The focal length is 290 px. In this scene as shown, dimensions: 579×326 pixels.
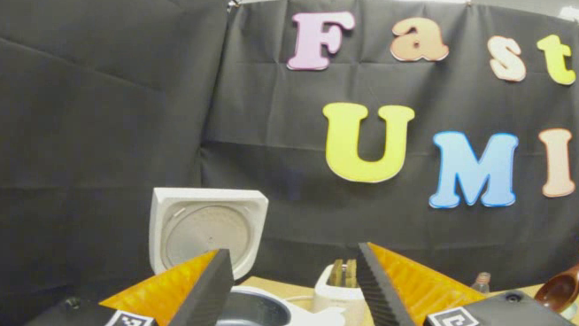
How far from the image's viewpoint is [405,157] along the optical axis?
941 millimetres

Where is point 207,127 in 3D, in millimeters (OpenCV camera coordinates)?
(-357, -170, 1182)

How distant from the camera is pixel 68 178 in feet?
2.073

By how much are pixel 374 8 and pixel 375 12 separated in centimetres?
3.4

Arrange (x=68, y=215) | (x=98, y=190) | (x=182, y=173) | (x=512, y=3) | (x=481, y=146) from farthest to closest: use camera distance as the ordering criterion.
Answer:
(x=512, y=3)
(x=182, y=173)
(x=481, y=146)
(x=98, y=190)
(x=68, y=215)

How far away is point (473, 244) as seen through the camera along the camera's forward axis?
0.811 meters

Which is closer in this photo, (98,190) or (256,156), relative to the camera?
(98,190)

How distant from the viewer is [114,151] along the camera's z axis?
2.582ft

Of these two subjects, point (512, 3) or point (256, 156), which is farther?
point (512, 3)

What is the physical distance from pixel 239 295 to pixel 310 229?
49.2 cm

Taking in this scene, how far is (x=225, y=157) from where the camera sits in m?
1.130

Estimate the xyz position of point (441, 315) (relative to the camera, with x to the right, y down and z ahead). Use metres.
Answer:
(0.048, 0.059, 0.070)

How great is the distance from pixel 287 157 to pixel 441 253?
70.1 centimetres

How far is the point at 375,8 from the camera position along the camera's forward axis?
3.477 ft

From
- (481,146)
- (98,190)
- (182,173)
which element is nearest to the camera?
(98,190)

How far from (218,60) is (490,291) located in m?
1.615

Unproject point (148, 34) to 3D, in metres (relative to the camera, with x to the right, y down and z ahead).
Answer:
(-0.520, -0.506, 0.833)

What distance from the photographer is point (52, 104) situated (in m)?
0.551

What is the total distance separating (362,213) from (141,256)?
2.670 feet

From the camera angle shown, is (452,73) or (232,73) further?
(232,73)

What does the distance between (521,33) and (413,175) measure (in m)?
0.930

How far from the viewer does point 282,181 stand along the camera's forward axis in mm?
1052

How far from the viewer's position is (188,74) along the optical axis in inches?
41.95
